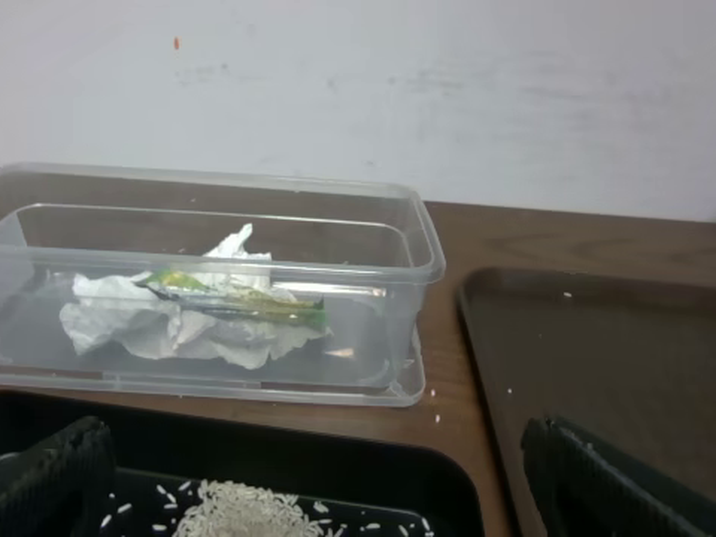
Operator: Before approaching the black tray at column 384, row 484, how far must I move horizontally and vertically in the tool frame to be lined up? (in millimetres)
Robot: right: 35 mm, down: 137 mm
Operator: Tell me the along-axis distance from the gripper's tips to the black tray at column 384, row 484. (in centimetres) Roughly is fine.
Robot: 10 cm
